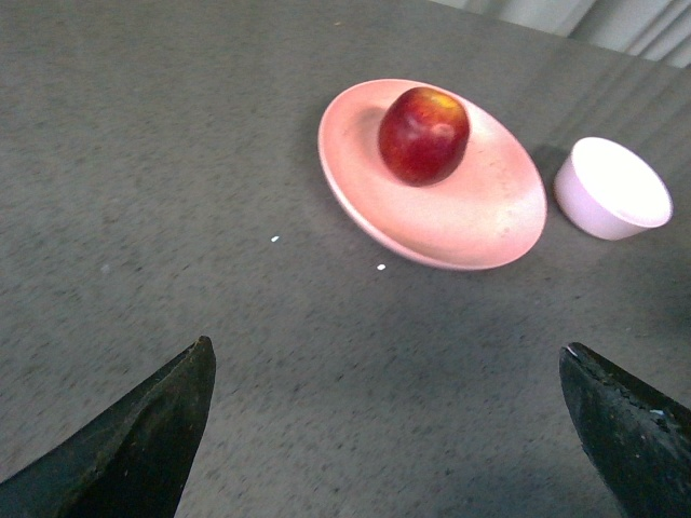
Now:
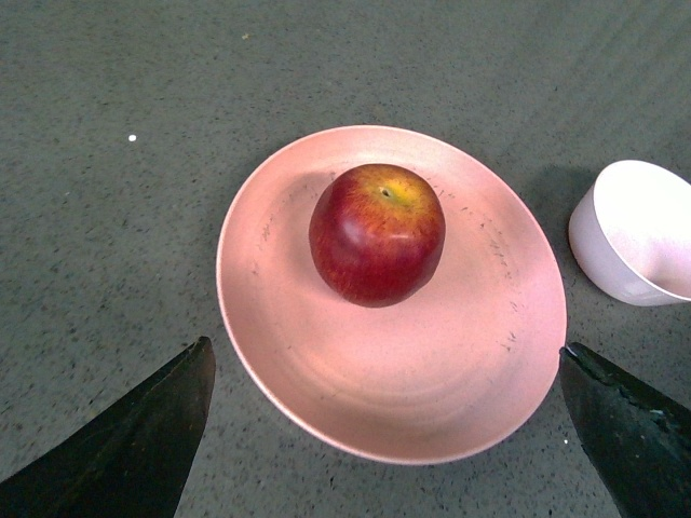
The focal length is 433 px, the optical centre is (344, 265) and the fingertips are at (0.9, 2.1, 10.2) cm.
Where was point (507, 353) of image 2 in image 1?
[502, 238]
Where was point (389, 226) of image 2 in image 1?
[436, 116]
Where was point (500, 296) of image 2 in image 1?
[500, 206]
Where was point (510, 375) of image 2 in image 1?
[502, 247]
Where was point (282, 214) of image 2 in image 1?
[356, 126]
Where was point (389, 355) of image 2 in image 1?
[421, 219]
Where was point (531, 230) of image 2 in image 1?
[526, 167]
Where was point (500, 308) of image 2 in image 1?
[499, 212]
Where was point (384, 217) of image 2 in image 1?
[434, 110]
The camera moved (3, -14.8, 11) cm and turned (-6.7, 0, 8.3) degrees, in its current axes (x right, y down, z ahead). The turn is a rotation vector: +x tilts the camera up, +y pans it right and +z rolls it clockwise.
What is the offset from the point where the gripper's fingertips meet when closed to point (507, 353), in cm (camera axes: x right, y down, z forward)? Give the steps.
Match in image 1: (502, 238)
Lens distortion: small
Corrected for the turn = (502, 238) rotated by (6.7, 0, -8.3) degrees = (495, 164)
Disparity in y = 164 - 353 = -189 px
Pixels from centre = 164 - 265 = -101 px
Depth = (focal length · move down - pixels from centre · move ahead) / disparity = (433 · (-14.8) - (-101) · 11) / (-189) = (-6408.4 - (-1111)) / (-189) = -5297.4 / (-189) = 28.0 cm
Right of the camera = (x - centre x) · depth / focal length = (507 - 344) · 28.0 / 433 = 10.5 cm
Down from the camera = (y - centre y) · depth / focal length = (353 - 265) · 28.0 / 433 = 5.7 cm
From the fingertips = (right, down, depth) - fingertips = (10.5, 5.7, 28.0) - (0.9, 2.1, 10.2) = (9.6, 3.6, 17.8) cm
Is that point where the fingertips would close? no
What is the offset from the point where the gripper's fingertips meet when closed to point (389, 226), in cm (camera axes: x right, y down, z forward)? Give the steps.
Match in image 1: (436, 116)
Lens distortion: small
Corrected for the turn = (436, 116) rotated by (6.7, 0, -8.3) degrees = (413, 44)
Disparity in y = 44 - 226 = -182 px
Pixels from centre = 44 - 265 = -221 px
Depth = (focal length · move down - pixels from centre · move ahead) / disparity = (433 · (-14.8) - (-221) · 11) / (-182) = (-6408.4 - (-2431)) / (-182) = -3977.4 / (-182) = 21.9 cm
Right of the camera = (x - centre x) · depth / focal length = (389 - 344) · 21.9 / 433 = 2.3 cm
Down from the camera = (y - centre y) · depth / focal length = (226 - 265) · 21.9 / 433 = -2.0 cm
From the fingertips = (right, down, depth) - fingertips = (2.3, -2.0, 21.9) - (0.9, 2.1, 10.2) = (1.4, -4.1, 11.7) cm
Is that point where the fingertips would close? no
